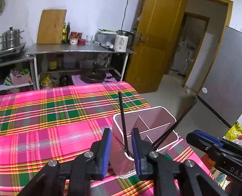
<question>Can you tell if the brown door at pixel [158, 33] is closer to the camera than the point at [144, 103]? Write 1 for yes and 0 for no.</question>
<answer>0</answer>
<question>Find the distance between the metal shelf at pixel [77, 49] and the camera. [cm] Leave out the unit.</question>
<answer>105.4</answer>
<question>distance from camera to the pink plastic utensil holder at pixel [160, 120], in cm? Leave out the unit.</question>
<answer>31.0</answer>
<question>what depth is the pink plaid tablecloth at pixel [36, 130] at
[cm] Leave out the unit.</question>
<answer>30.0</answer>
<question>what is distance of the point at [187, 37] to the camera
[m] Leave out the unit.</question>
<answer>3.023</answer>
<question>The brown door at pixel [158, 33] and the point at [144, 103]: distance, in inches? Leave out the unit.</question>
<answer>54.4</answer>
